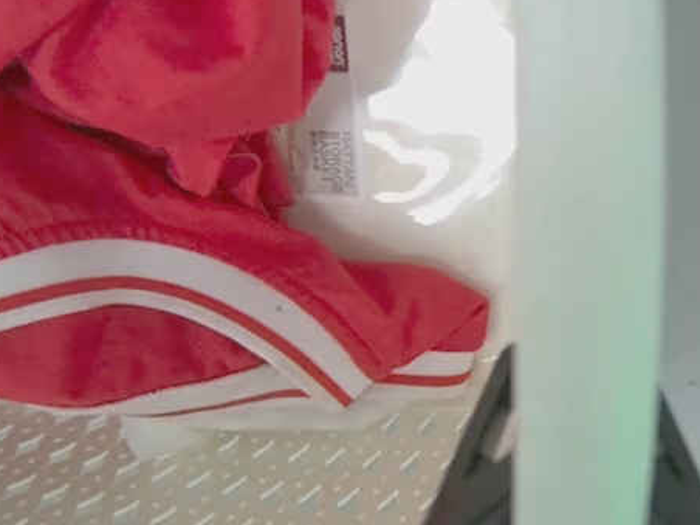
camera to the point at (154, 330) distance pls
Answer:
0.238 m
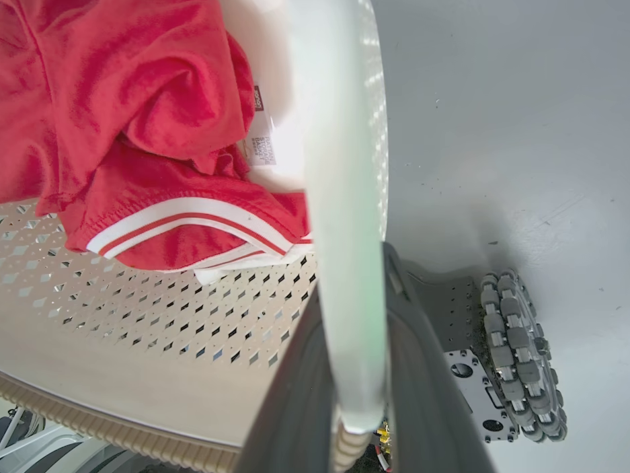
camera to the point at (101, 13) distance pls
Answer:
0.189 m
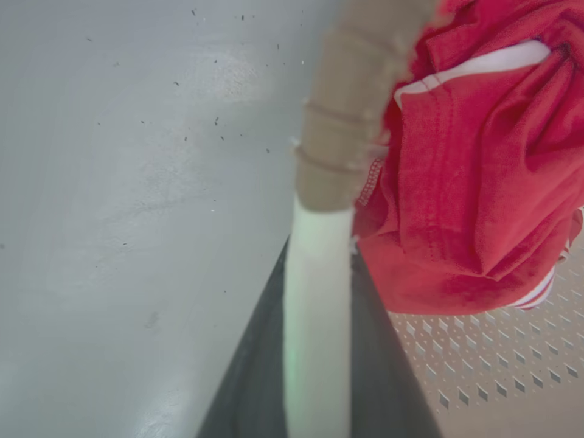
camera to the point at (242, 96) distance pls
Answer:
0.187 m
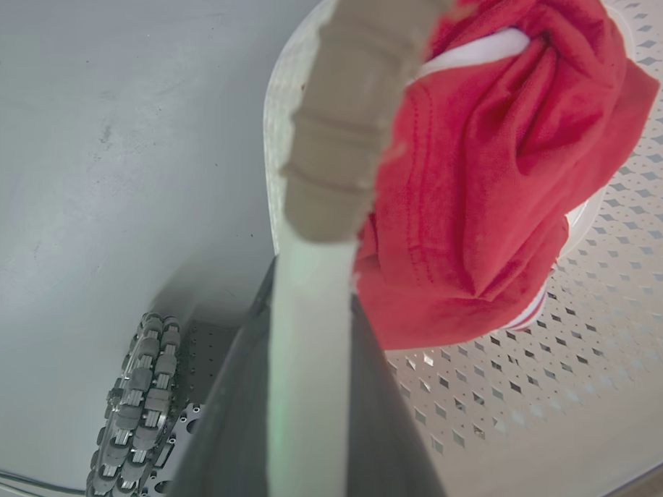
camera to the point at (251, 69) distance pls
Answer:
0.365 m
